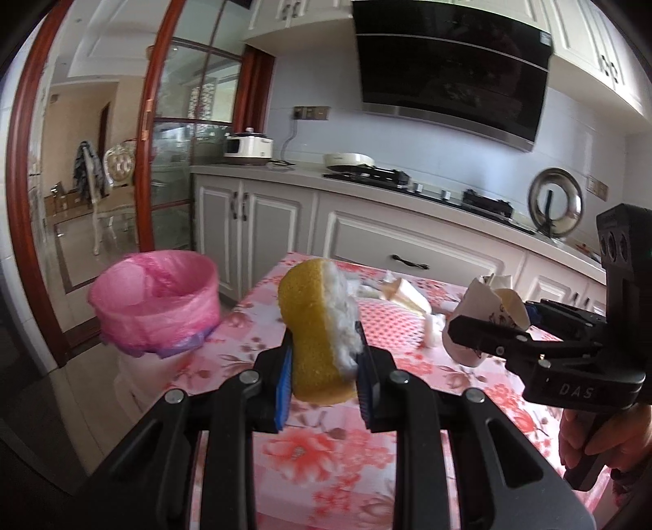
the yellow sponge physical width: 28 mm
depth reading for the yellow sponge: 111 mm
